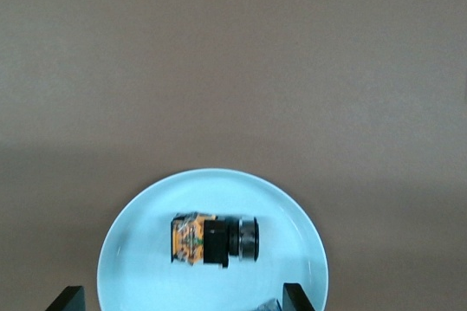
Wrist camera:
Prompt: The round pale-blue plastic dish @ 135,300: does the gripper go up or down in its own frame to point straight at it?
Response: down

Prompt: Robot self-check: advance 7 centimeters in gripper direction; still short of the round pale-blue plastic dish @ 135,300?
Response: yes

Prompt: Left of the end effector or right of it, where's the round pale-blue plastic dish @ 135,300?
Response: left

